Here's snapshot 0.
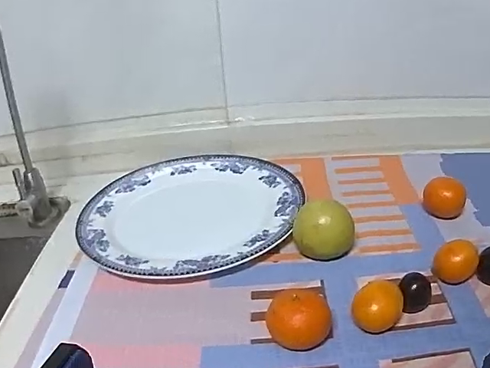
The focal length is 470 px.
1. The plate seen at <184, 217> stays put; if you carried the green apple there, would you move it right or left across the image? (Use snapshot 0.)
Left.
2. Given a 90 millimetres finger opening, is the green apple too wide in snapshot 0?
Nope.
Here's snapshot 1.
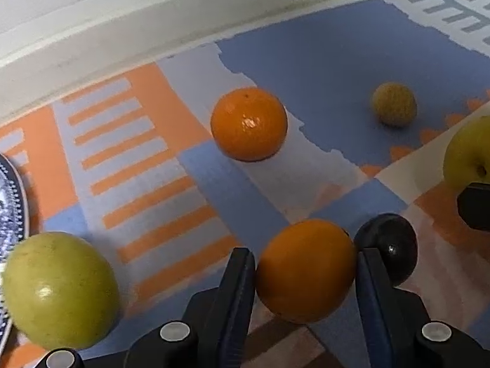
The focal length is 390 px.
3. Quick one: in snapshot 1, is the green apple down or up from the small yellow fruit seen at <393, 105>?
Down.
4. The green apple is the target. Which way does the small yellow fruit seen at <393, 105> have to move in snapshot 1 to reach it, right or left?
Left.
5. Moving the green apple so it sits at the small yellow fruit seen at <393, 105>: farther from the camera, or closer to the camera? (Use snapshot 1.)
Farther.
